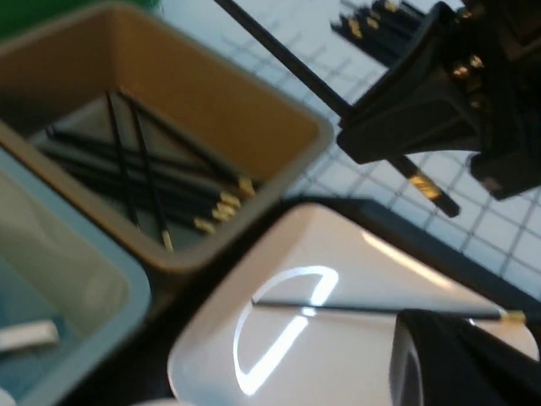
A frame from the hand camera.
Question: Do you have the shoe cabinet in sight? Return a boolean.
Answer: false

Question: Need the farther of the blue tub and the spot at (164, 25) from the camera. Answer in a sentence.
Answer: Measured from the camera, the farther of the blue tub and the spot at (164, 25) is the spot at (164, 25).

